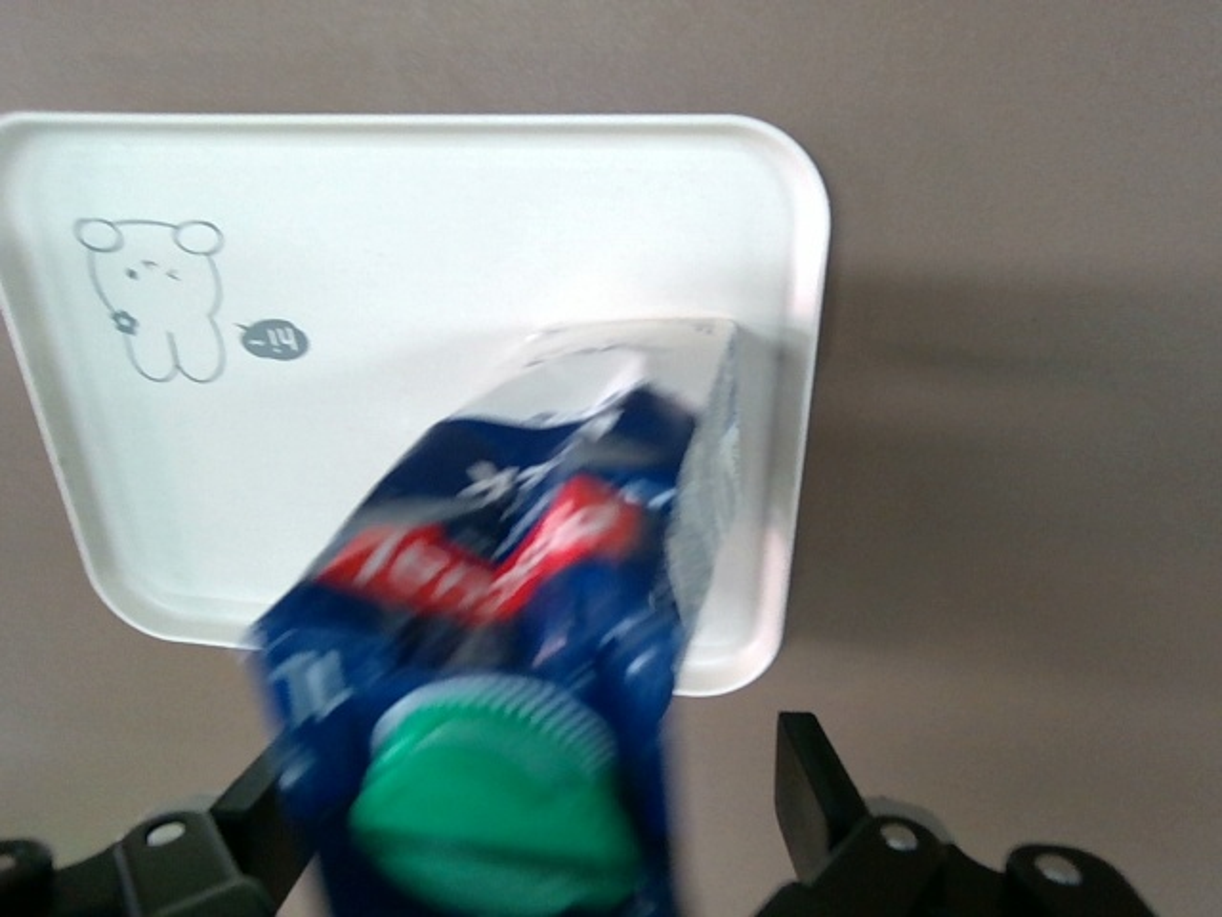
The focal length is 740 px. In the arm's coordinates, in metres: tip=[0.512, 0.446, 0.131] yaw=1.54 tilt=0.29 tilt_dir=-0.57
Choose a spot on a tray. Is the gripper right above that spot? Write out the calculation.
Tray: pixel (249, 300)
Where the gripper would land: (637, 491)
Offset right in the picture ≈ -0.150 m
Offset up in the picture ≈ 0.072 m
Picture right, in the arm's axes = (cos(yaw), sin(yaw)) = (cos(1.54), sin(1.54)) = (0.031, 1.000)
Picture up, in the arm's axes = (-sin(yaw), cos(yaw)) = (-1.000, 0.031)
Move = offset right · picture right + offset up · picture up = -0.150 · (0.031, 1.000) + 0.072 · (-1.000, 0.031) = (-0.077, -0.148) m
New position = tip + move = (0.512, 0.446) + (-0.077, -0.148) = (0.435, 0.298) m
Distance to move = √((-0.077)² + (-0.148)²) = 0.167 m
Lined up (within 0.02 m)? 0.167 ≥ 0.02, so no
